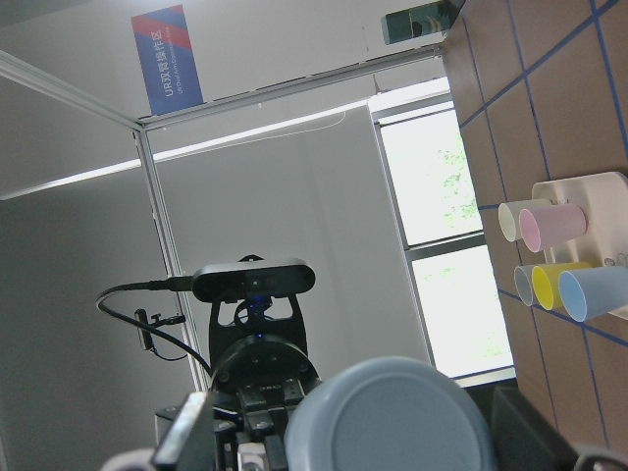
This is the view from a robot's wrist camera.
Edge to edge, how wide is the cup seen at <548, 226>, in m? Best guess: 0.063 metres.
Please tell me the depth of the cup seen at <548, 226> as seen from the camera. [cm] The camera is 73.1 centimetres from the cup seen at <548, 226>.
